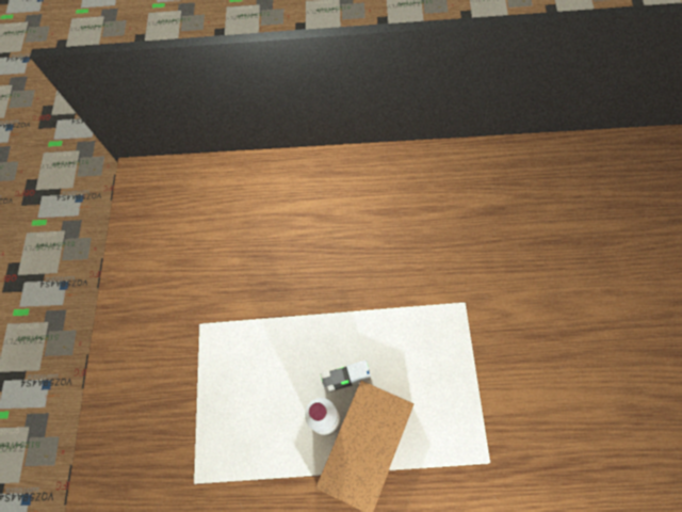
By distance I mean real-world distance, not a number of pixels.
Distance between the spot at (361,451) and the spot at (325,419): 10.8 cm
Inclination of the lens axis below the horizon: 68 deg
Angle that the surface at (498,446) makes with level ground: 0 deg
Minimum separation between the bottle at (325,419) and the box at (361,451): 0.9 cm
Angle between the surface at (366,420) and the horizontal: 0 deg
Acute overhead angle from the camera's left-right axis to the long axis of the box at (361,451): 66 deg
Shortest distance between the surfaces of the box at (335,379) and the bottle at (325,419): 2.4 cm
